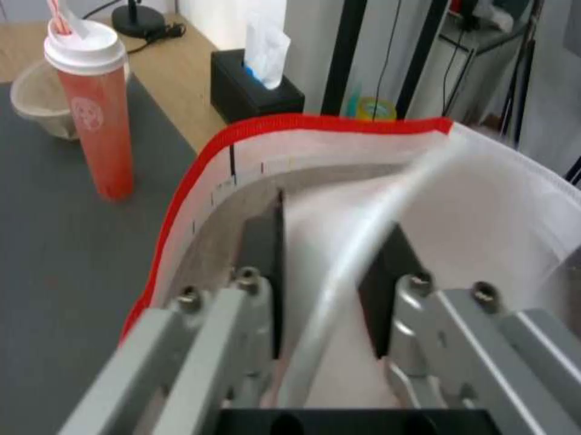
Depth of point x=179, y=90 from the viewer in centimetres? Digits only.
72.9
Depth of point x=115, y=64 from the viewer in centimetres? Digits only.
38.2
Depth of point x=567, y=69 from the viewer in centimetres? Digits only.
197.7
Depth of point x=72, y=273 from the viewer in centimetres? Digits only.
40.1
